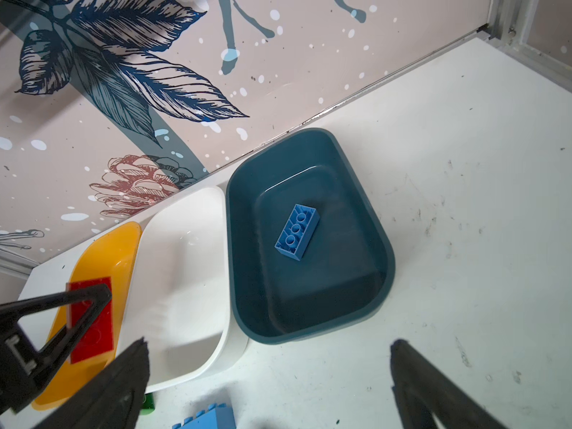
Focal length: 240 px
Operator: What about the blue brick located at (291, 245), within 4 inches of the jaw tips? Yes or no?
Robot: no
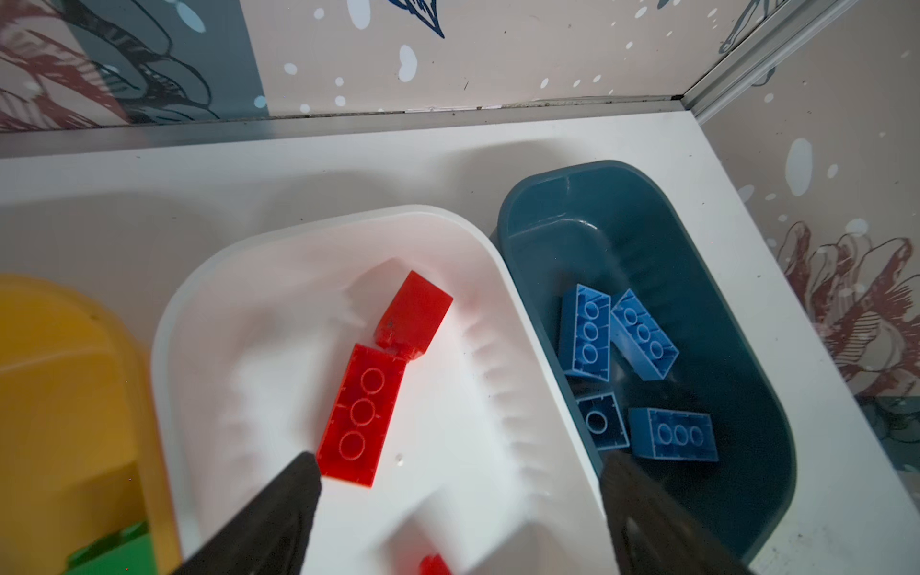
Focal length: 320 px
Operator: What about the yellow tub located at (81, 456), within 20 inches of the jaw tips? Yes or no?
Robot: yes
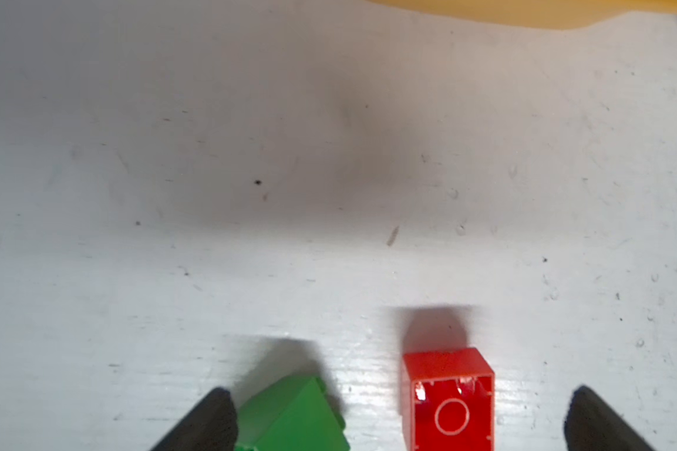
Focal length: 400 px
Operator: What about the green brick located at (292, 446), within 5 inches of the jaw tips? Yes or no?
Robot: yes
